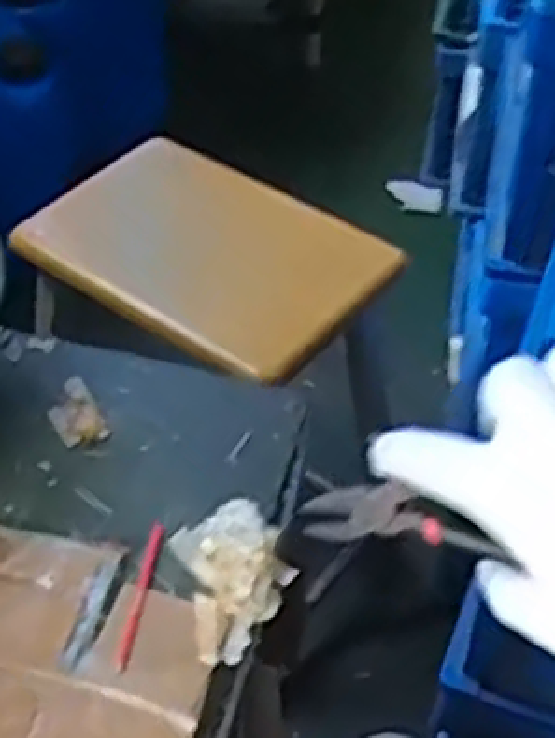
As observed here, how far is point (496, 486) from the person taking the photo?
0.420m

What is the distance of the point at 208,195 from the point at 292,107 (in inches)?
40.34

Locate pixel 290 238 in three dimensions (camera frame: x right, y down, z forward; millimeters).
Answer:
(11, -120, 1051)

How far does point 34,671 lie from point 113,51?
4.633 ft

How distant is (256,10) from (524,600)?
1.709 m

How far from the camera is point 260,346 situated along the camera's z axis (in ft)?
3.343

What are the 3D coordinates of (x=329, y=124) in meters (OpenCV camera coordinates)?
(0.094, -0.446, 2.085)

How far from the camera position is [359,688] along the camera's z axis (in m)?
1.223

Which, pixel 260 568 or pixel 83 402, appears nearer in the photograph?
pixel 260 568

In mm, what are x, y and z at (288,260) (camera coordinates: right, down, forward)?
(10, -99, 1047)

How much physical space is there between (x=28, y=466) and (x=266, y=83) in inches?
64.75

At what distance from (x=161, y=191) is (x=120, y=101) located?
72.3cm

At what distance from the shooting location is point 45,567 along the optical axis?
0.444 metres

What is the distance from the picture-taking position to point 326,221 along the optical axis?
104.3cm

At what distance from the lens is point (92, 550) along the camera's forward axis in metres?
0.449

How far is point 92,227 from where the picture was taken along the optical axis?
3.473 ft

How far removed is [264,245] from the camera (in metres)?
1.058

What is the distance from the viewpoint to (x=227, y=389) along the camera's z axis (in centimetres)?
51.6

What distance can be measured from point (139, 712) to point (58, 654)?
0.128 ft
